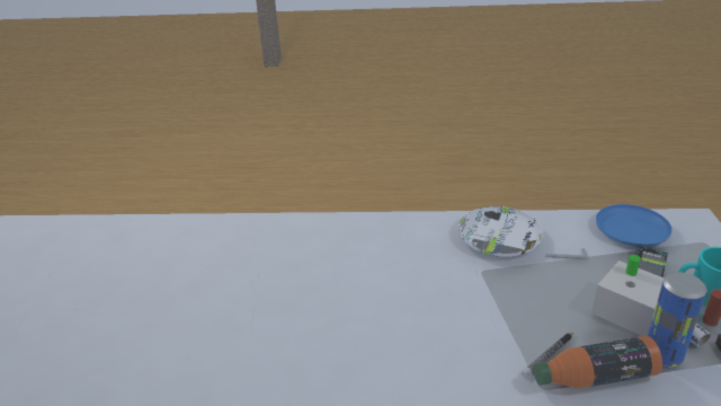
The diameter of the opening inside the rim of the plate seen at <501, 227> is 151mm.
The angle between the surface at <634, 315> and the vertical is 0 degrees.
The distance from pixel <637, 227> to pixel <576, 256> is 162mm.
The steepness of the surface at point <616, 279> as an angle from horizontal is 0 degrees.
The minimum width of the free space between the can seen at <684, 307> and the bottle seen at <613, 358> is 12mm.
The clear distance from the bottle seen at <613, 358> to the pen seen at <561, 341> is 14mm.
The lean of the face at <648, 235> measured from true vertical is 90 degrees.
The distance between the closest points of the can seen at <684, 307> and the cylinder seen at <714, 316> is 82mm.
